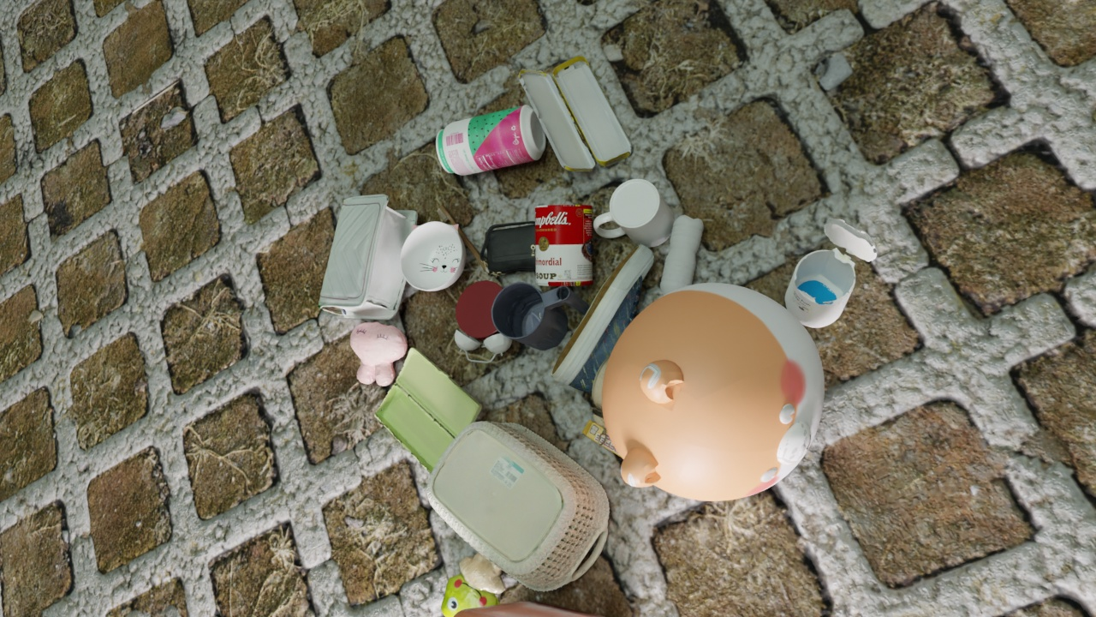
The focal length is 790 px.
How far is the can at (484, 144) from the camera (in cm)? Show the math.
Edges: (437, 154), (543, 130)
Actual size ≈ 17.7 cm
Size in pixels = √((543 − 437)² + (154 − 130)²) = 109 px
Distance = focal length × actual size / size in pixels = 790 × 17.7 / 109 = 128.3 cm
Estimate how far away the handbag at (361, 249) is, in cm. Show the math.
Edges: (383, 194), (354, 318)
Actual size ≈ 21.5 cm
Size in pixels = √((383 − 354)² + (318 − 194)²) = 127 px
Distance = focal length × actual size / size in pixels = 790 × 21.5 / 127 = 133.7 cm
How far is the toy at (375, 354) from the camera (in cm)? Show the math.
Edges: (378, 322), (378, 385)
Actual size ≈ 10.5 cm
Size in pixels = 385 − 322 = 63 px
Distance = focal length × actual size / size in pixels = 790 × 10.5 / 63 = 131.7 cm
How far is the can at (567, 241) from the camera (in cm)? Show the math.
Edges: (563, 204), (563, 286)
Actual size ≈ 12.1 cm
Size in pixels = 286 − 204 = 82 px
Distance = focal length × actual size / size in pixels = 790 × 12.1 / 82 = 116.6 cm
